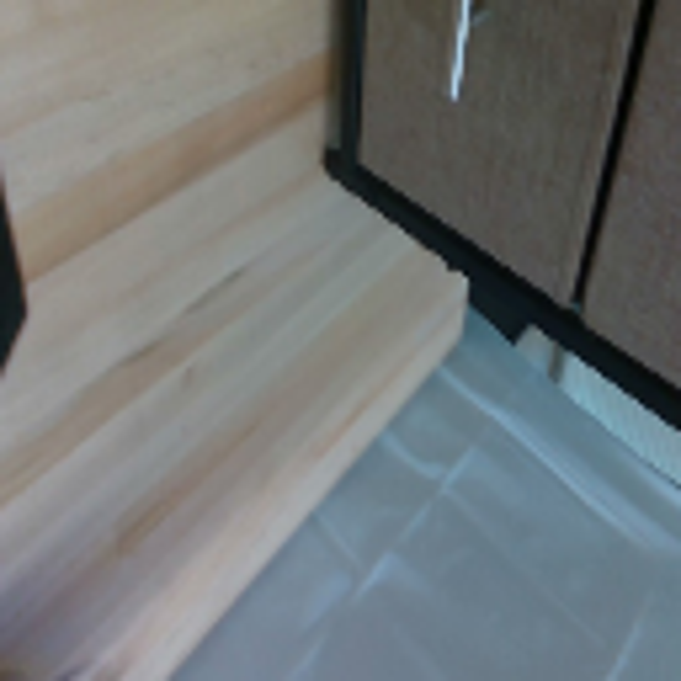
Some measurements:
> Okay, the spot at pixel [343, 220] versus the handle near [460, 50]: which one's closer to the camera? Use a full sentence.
The nearer to the camera, of the spot at pixel [343, 220] and the handle near [460, 50], is the handle near [460, 50].
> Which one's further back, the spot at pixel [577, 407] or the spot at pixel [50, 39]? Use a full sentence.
Between the spot at pixel [577, 407] and the spot at pixel [50, 39], the greater distance from the camera belongs to the spot at pixel [577, 407].
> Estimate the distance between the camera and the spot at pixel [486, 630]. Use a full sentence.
Measured from the camera, the spot at pixel [486, 630] is 728 mm away.
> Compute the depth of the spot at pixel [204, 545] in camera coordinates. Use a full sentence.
The spot at pixel [204, 545] appears at a camera distance of 649 mm.
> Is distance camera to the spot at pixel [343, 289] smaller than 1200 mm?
Yes.
